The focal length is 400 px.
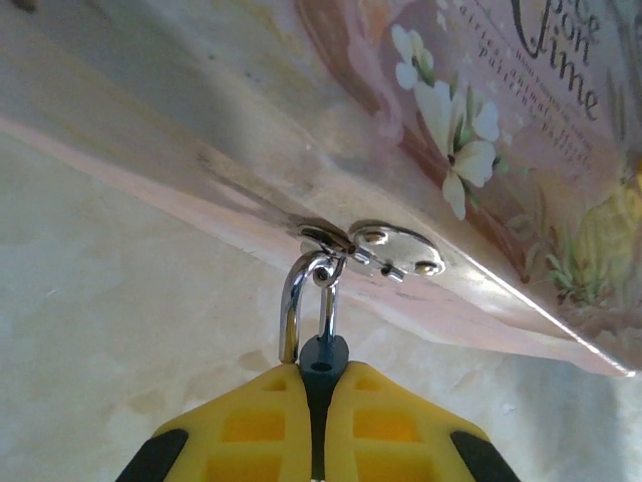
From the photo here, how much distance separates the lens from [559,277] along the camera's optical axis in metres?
0.10

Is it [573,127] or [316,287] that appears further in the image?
[316,287]

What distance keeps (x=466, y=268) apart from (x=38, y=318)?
110 millimetres

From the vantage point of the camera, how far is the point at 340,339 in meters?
0.10

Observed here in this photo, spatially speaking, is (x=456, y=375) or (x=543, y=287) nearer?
(x=543, y=287)

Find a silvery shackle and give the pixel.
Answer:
(292, 302)

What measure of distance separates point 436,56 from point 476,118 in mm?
16

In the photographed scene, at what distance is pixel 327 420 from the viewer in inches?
2.61

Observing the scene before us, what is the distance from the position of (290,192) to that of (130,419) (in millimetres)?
90

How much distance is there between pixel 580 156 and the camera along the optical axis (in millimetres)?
115

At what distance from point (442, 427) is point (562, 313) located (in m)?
0.05

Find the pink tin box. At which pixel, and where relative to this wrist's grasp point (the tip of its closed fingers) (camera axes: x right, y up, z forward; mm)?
(502,111), offset (43, 65, -3)

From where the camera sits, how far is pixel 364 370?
0.09 m

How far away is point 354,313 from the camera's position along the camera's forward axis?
171 mm

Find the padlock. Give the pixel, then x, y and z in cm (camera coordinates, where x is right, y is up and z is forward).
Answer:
[323,353], at (0.2, -2.5, 9.0)

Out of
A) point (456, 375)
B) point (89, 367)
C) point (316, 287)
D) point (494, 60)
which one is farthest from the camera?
point (456, 375)

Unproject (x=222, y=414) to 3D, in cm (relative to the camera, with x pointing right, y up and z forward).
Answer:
(-1.6, -3.0, 6.9)

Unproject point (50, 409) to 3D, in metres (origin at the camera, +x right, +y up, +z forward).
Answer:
(-0.071, -0.045, 0.105)

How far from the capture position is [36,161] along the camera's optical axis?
0.353 ft

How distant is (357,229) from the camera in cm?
7.9

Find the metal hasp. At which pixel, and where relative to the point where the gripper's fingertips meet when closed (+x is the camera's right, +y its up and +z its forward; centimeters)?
(393, 248), offset (1.5, 3.3, -1.5)
